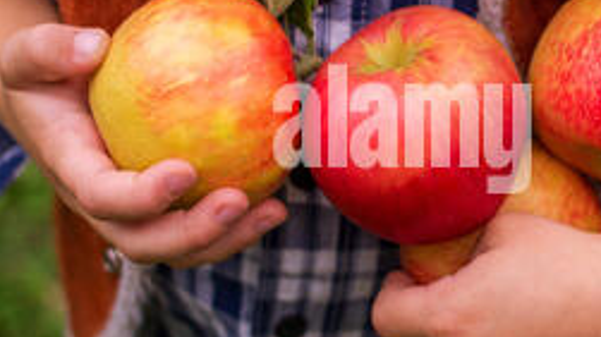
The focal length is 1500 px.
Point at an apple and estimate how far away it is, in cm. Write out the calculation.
Location: (415, 125)
Opposite edges: (384, 237), (451, 10)
Apparent size = √((451 - 384)² + (237 - 10)²) = 237 px
Real size ≈ 7.8 cm
Depth = focal length × real size / apparent size = 1500 × 7.8 / 237 = 49.4 cm
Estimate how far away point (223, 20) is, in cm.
49.3
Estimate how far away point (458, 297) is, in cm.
50.4
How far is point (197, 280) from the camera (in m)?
0.614
